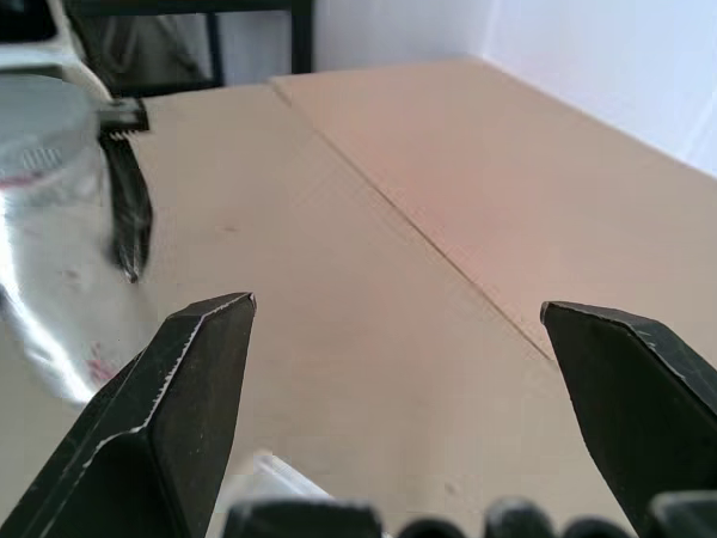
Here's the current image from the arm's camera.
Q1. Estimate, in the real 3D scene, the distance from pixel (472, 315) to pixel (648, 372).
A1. approx 0.29 m

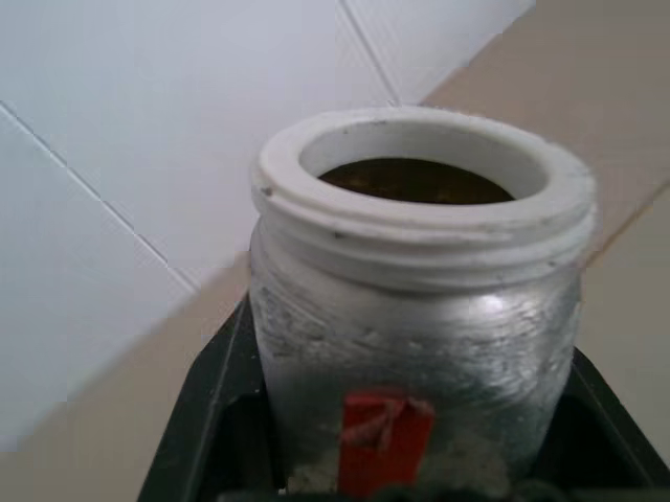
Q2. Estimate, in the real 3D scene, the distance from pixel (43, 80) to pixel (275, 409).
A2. approx 0.53 m

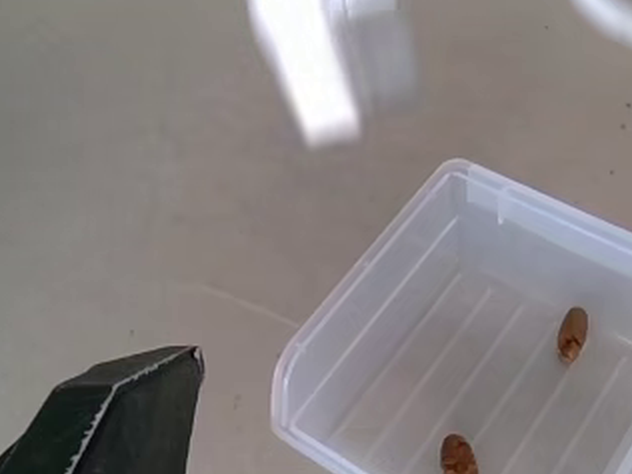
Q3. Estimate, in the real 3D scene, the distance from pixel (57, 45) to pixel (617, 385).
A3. approx 0.30 m

